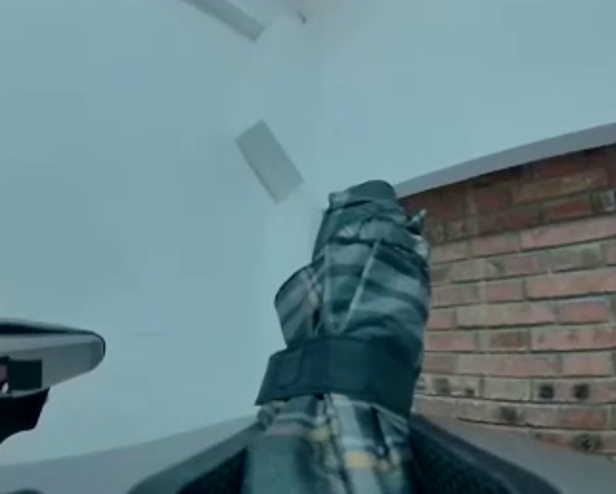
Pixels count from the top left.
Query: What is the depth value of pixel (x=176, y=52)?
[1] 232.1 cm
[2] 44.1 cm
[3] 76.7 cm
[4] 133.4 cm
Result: [3] 76.7 cm
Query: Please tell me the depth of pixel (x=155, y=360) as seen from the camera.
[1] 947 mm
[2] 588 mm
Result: [2] 588 mm
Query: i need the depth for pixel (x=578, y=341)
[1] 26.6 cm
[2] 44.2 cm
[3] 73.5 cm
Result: [2] 44.2 cm
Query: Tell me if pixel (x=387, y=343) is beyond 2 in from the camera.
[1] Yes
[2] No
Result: [1] Yes
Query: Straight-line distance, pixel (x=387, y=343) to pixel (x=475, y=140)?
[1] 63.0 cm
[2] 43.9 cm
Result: [1] 63.0 cm
